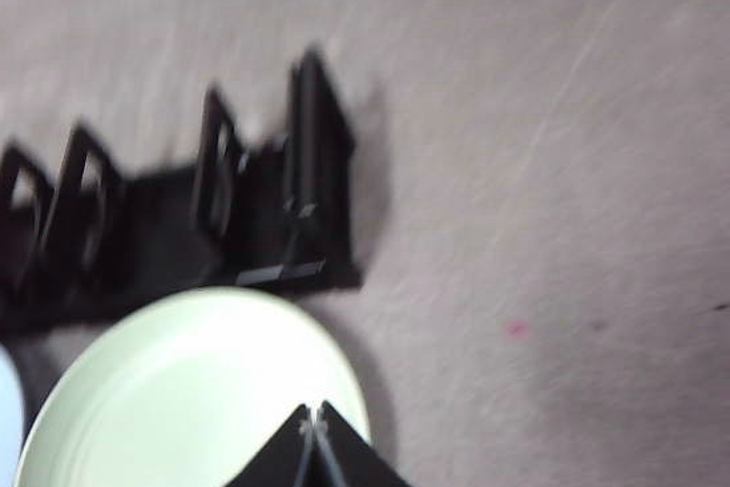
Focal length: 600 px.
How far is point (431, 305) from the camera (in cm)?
32.6
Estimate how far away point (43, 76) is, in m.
0.570
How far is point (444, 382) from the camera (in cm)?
30.4
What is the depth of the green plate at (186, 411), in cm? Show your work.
Actual size ≈ 19.3 cm
Edge pixels: (15, 480), (336, 341)
Apparent size = √((336 - 15)² + (480 - 341)²) = 350 px
Distance from the camera = focal length · actual size / apparent size = 600 · 19.3 / 350 = 33.1 cm
